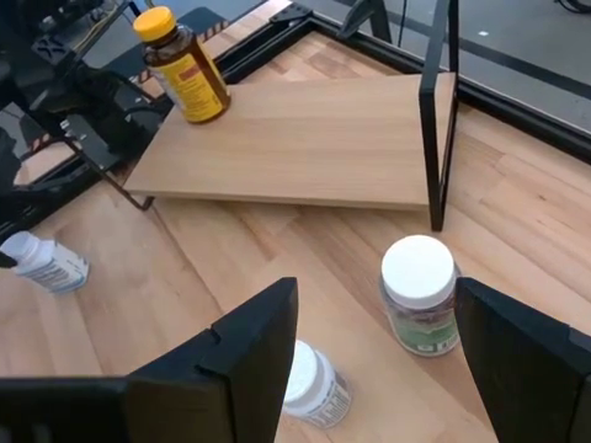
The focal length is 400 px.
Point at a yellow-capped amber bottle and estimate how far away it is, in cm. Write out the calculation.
Location: (180, 63)
Edge pixels: (158, 80), (202, 49)
Size in pixels = √((202 − 158)² + (80 − 49)²) = 54 px
Physical size ≈ 6.6 cm
Depth = focal length × physical size / size in pixels = 400 × 6.6 / 54 = 48.9 cm
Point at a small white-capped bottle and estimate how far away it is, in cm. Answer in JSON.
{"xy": [317, 400], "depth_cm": 28.2}
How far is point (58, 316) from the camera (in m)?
0.48
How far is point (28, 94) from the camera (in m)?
0.48
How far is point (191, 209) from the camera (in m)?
0.53
